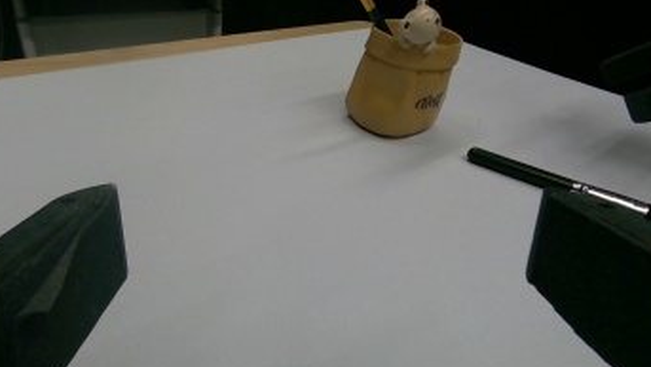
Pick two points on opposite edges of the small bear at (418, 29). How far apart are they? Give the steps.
True size ≈ 2.7 cm
Edge pixels: (414, 44), (427, 5)
Size in the image = sqrt((427 - 414)^2 + (44 - 5)^2) = 41 px
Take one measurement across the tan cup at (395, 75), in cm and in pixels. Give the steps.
True size ≈ 7.5 cm
Edge pixels: (358, 61), (445, 94)
Size in the image = sqrt((445 - 358)^2 + (94 - 61)^2) = 93 px
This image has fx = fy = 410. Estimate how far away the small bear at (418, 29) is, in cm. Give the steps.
Distance = focal length * true size / size in the image = 410 * 2.7 / 41 = 27.0 cm
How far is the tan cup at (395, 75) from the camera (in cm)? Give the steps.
Distance = focal length * true size / size in the image = 410 * 7.5 / 93 = 33.1 cm
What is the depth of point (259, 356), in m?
0.17
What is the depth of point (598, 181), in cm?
32.4
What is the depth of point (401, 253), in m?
0.23
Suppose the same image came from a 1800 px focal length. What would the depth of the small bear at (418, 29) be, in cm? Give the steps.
Distance = focal length * true size / size in the image = 1800 * 2.7 / 41 = 118.5 cm
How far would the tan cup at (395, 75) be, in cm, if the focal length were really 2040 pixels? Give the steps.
Distance = focal length * true size / size in the image = 2040 * 7.5 / 93 = 164.5 cm
